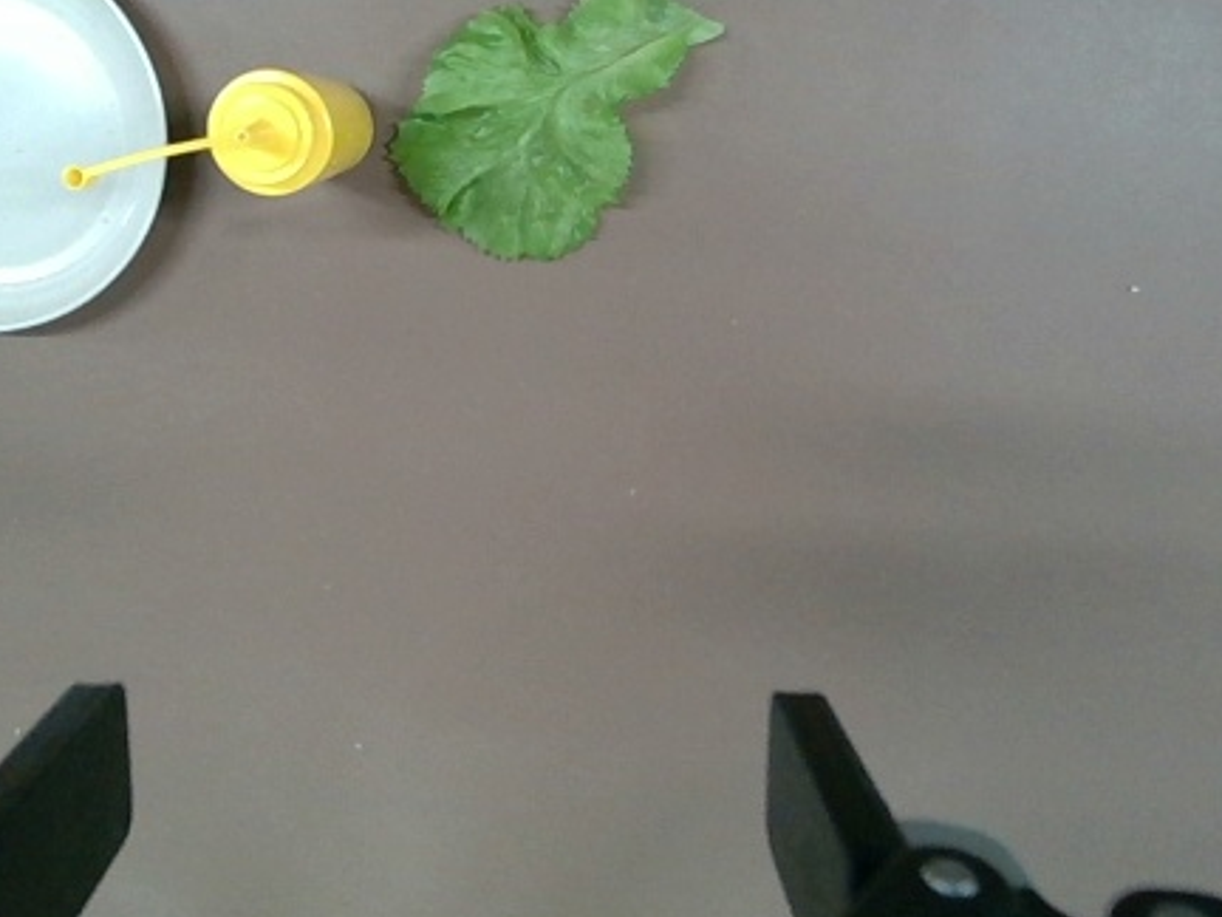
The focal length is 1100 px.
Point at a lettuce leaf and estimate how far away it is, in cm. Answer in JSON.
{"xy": [513, 142], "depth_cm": 54.1}
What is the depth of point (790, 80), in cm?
55.1
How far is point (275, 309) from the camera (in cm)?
57.3
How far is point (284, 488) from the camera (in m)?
0.59
